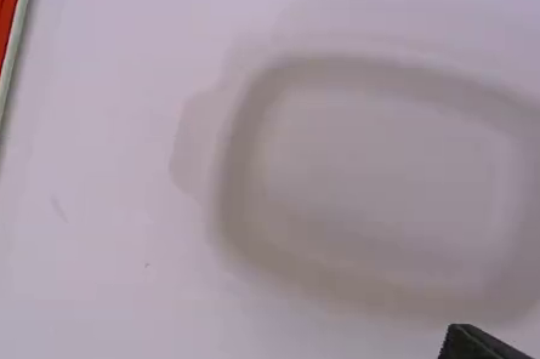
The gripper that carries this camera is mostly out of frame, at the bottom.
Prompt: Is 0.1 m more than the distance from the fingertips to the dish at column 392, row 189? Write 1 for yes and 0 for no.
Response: 0

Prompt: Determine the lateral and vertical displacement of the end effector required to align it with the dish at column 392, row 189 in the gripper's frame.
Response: right by 0.108 m / down by 0.057 m

